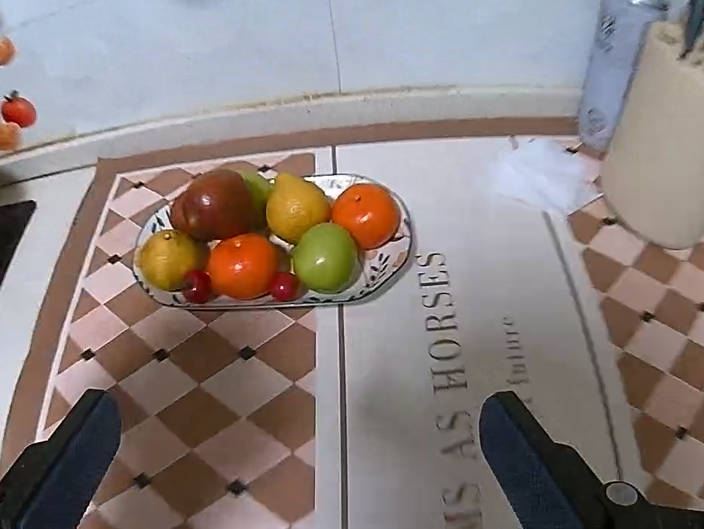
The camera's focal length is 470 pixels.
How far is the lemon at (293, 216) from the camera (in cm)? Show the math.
Real size ≈ 5.9 cm
Endpoints: (284, 239), (309, 181)
Size in the image = √((309 − 284)² + (239 − 181)²) = 63 px
Distance = focal length × real size ÷ size in the image = 470 × 5.9 ÷ 63 = 44.0 cm
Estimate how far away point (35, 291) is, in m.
0.497
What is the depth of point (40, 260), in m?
0.528
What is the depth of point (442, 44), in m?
0.492
